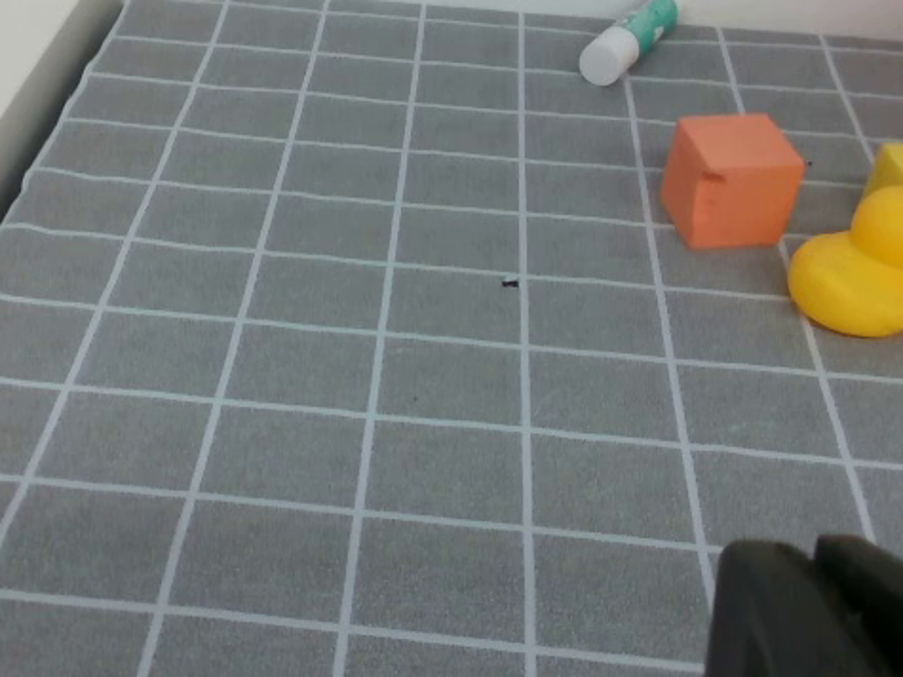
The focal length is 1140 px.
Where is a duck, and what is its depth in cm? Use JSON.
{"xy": [858, 280], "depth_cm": 39.3}
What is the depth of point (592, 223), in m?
0.453
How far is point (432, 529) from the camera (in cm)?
33.4
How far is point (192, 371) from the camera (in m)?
0.384
